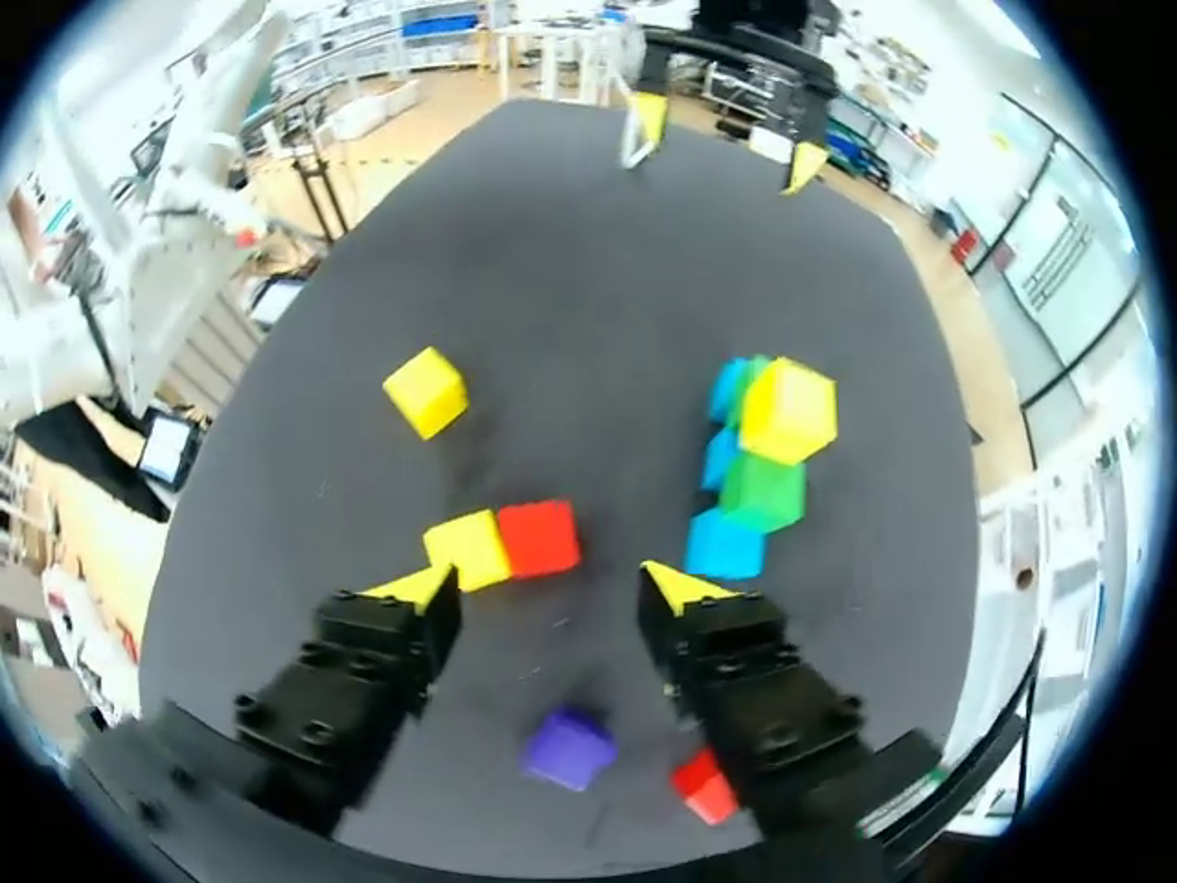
After rotating the image 180 degrees, is the red cube at pixel (537,532) on the left or right of the bright yellow cube at pixel (791,403)? -> right
Which way in the image should the bright yellow cube at pixel (791,403) be dragged so it ends up nearer the red cube at pixel (537,532), left or right? -> left
